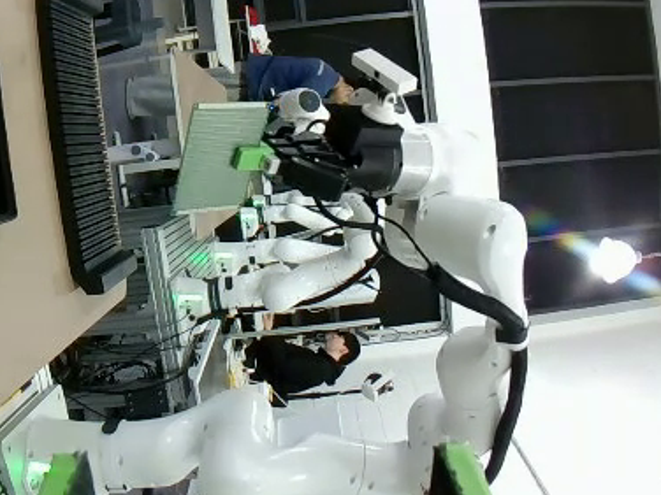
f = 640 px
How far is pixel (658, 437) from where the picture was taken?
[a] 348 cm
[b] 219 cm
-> [a] 348 cm
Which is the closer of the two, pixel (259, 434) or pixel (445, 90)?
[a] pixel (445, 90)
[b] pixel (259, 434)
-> [b] pixel (259, 434)
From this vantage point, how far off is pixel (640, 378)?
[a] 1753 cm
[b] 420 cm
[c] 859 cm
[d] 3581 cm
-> [b] 420 cm
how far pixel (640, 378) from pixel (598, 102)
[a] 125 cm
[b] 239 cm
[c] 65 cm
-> [b] 239 cm
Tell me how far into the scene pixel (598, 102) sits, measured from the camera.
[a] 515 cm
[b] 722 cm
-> [a] 515 cm
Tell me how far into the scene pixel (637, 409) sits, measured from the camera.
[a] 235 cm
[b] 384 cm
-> [b] 384 cm
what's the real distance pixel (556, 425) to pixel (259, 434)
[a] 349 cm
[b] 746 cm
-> [a] 349 cm
